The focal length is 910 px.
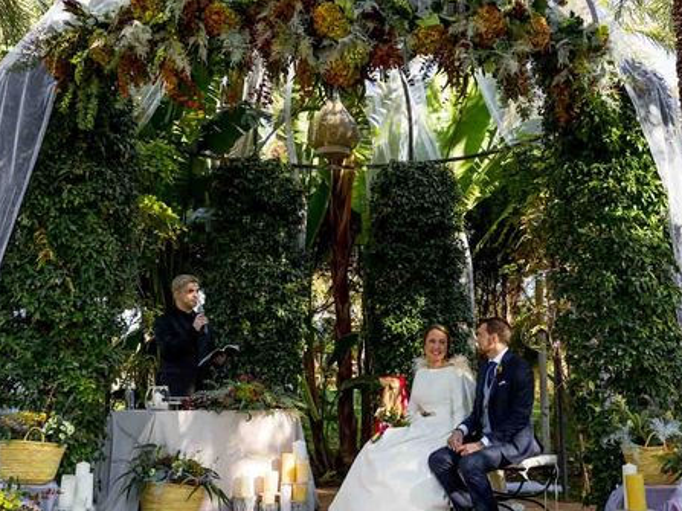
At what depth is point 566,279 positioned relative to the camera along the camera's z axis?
6.54 meters

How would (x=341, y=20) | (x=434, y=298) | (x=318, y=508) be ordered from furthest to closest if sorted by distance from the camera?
(x=434, y=298) → (x=318, y=508) → (x=341, y=20)

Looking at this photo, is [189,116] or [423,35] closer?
[423,35]

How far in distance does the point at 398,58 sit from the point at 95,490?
386 cm

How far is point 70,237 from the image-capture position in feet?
19.9

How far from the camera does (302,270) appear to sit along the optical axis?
9.70 m

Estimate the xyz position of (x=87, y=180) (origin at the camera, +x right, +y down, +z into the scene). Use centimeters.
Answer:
(-171, -51, 617)

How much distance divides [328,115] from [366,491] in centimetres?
291

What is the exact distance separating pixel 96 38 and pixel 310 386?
20.3 ft

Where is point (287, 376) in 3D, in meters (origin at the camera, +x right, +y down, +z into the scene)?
(-0.55, 1.24, 9.42)

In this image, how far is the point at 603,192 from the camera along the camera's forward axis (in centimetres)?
639

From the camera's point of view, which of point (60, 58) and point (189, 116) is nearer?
point (60, 58)

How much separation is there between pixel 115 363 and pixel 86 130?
5.22ft

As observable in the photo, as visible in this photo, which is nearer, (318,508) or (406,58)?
(406,58)

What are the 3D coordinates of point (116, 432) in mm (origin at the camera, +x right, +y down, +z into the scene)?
(-1707, 1347, 6963)

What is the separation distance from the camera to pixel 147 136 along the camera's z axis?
8413mm

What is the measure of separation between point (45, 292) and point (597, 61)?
402 centimetres

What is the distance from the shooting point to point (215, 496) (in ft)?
23.9

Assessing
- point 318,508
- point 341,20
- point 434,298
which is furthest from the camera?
point 434,298

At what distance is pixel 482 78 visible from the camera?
8.80 meters

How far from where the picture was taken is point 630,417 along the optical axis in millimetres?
5997

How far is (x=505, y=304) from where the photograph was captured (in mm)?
12829

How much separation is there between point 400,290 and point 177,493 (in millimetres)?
3863
